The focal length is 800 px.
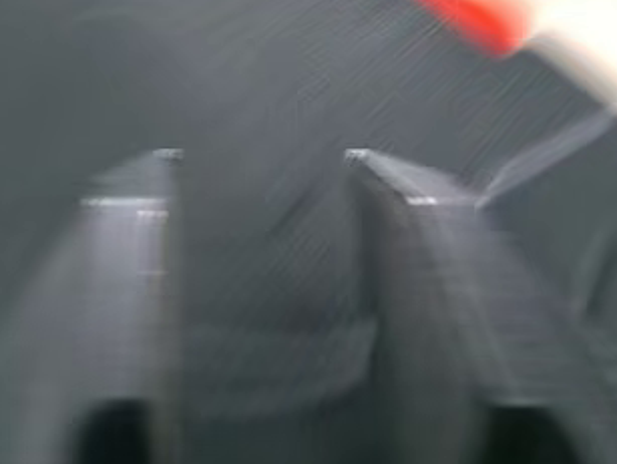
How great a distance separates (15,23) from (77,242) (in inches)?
4.73

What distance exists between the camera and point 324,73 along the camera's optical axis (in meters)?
0.175

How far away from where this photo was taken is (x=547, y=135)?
168mm

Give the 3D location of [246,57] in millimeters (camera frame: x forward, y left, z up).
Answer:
(176, 14, 39)

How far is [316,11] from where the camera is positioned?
0.627ft

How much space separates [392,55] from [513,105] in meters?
0.029

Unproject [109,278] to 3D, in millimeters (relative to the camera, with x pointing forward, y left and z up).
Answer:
(71, 18, -4)

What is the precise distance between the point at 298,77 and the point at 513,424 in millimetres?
119

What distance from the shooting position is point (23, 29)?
0.579ft

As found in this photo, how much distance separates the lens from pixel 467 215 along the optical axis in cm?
8.4

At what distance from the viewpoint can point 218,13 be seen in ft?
0.609

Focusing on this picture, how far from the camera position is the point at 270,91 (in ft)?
0.552

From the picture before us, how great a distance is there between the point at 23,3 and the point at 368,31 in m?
0.084

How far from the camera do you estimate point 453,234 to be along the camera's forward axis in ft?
0.263

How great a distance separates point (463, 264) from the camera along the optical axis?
0.076m

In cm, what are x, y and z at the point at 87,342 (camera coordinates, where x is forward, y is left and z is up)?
(6.4, 1.8, -0.9)

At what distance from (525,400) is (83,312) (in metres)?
0.036
